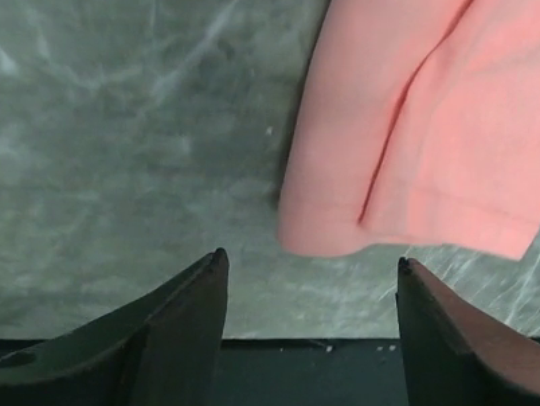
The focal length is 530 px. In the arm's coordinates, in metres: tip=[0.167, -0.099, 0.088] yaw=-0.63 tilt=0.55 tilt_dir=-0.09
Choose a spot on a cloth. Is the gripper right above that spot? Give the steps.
Cloth: at (500, 8)
Going straight down, the gripper lands at: (223, 139)
Gap right in the picture ≈ 0.126 m
Gap up in the picture ≈ 0.039 m
Picture right, in the arm's axes = (cos(yaw), sin(yaw)) = (cos(-0.63), sin(-0.63)) = (0.808, -0.589)
Picture up, in the arm's axes = (-sin(yaw), cos(yaw)) = (0.589, 0.808)
Move = gap right × picture right + gap up × picture up = 0.126 × (0.808, -0.589) + 0.039 × (0.589, 0.808) = (0.125, -0.043) m
Target = tip + move = (0.167, -0.099) + (0.125, -0.043) = (0.292, -0.142) m
Distance to move = √(0.125² + (-0.043)²) = 0.132 m
Lined up (within 0.02 m)? 0.132 ≥ 0.02, so no
